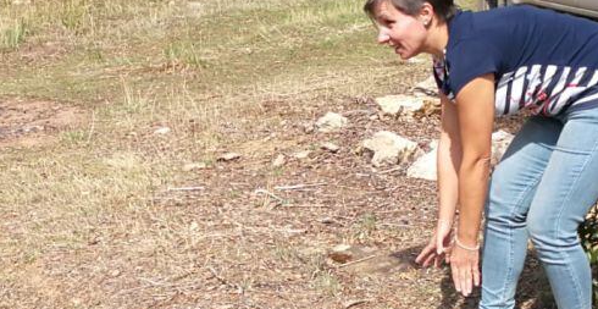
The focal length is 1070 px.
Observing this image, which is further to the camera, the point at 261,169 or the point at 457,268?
the point at 261,169

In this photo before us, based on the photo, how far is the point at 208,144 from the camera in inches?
237

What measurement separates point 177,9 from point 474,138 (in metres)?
8.44

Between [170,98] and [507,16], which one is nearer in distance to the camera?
[507,16]

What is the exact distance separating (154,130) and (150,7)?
15.5 ft

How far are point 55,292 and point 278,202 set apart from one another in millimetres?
1198

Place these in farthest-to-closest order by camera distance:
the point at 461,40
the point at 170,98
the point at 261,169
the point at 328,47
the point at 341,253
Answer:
the point at 328,47
the point at 170,98
the point at 261,169
the point at 341,253
the point at 461,40

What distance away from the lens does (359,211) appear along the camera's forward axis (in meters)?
4.87

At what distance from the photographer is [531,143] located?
10.6 ft

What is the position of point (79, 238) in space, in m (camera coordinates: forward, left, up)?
(4.77, 0.98, -0.38)

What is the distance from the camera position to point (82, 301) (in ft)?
13.7

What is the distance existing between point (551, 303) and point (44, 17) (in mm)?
7494

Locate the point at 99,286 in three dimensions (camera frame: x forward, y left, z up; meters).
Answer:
(4.29, 0.80, -0.53)

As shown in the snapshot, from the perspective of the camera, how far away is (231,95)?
734cm

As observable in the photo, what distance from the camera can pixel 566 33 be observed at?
9.86ft

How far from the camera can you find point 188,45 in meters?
9.43

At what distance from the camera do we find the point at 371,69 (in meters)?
7.94

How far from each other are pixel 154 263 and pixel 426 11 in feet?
6.66

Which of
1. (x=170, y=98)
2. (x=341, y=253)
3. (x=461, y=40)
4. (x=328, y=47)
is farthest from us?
(x=328, y=47)

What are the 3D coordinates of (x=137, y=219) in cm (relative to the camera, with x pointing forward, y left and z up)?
(494, 75, -30)

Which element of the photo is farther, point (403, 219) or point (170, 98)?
point (170, 98)

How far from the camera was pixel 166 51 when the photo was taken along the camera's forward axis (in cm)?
901

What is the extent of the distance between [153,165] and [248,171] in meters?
0.55
